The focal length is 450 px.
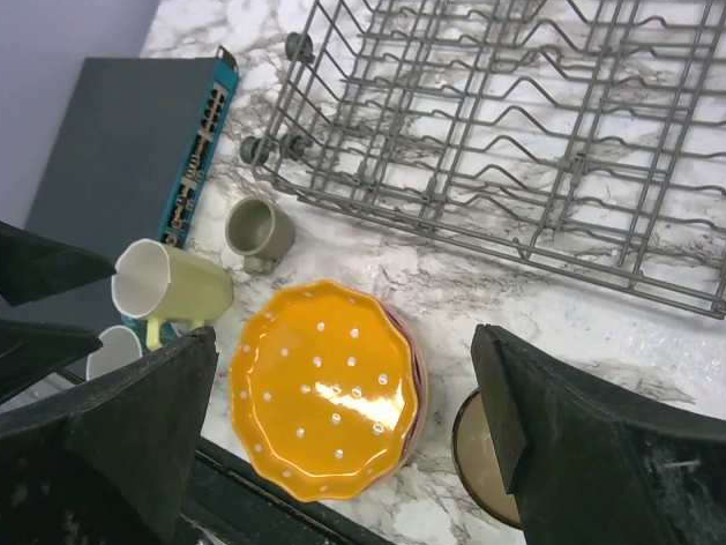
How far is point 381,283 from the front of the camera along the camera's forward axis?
1.551ft

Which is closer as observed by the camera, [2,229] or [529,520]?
[529,520]

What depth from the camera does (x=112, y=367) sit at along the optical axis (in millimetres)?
481

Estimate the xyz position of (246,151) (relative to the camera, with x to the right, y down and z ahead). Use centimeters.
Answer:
(-11.9, -12.3, 46.1)

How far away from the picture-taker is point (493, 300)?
1.387 ft

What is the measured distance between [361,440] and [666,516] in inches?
14.21

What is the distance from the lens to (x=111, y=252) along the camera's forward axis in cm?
59.2

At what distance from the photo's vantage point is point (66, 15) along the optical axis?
676 mm

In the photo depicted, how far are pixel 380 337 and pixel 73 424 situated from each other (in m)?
0.337

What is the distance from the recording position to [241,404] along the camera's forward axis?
448mm

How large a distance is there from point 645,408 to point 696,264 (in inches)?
14.19

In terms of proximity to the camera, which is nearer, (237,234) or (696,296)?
(696,296)

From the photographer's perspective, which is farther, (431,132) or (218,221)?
(218,221)

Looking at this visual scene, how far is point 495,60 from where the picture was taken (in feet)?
1.533

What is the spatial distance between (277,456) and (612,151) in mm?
419

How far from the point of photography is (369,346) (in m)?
0.410

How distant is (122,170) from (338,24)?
13.64 inches

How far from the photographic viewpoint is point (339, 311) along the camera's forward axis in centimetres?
42.8

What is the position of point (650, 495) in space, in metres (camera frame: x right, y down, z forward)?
(0.039, 0.030, 0.060)

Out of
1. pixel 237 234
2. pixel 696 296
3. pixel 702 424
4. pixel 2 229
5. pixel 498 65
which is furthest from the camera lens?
pixel 237 234

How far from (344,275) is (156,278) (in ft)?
0.689

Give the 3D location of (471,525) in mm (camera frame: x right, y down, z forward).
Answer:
(95, 222, 391)

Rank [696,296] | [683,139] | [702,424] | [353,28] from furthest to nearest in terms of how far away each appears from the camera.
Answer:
[353,28]
[683,139]
[696,296]
[702,424]
